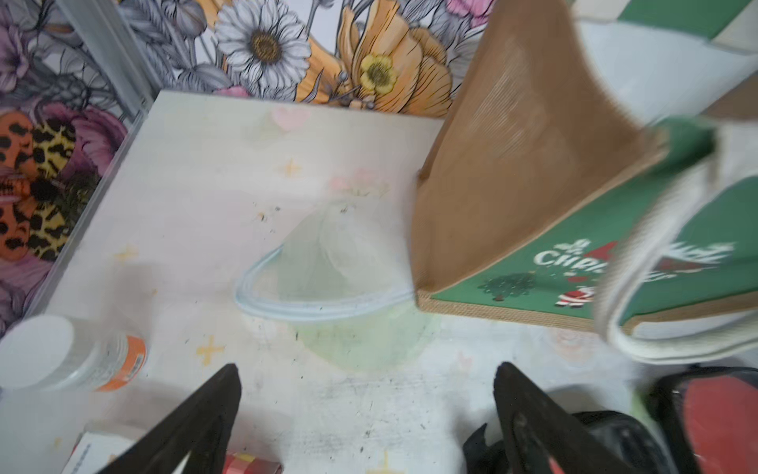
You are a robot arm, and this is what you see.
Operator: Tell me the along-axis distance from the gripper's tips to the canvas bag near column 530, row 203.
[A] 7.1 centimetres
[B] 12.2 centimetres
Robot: [A]
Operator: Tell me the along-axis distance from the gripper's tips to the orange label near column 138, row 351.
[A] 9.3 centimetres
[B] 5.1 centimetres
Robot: [A]
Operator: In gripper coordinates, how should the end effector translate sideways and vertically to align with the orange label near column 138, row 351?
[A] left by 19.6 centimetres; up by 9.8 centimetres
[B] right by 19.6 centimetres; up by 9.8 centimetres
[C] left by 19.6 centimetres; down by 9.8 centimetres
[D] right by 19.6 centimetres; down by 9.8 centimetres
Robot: [C]
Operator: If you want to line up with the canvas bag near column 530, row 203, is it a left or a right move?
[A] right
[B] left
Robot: [A]
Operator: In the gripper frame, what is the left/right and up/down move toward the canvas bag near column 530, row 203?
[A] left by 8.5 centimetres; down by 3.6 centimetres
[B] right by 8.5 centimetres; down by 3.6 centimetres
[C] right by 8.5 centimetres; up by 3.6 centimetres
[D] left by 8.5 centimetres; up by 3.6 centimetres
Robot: [C]
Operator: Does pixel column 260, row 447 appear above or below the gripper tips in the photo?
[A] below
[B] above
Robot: [A]
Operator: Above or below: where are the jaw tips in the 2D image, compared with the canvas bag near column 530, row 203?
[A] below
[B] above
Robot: [A]
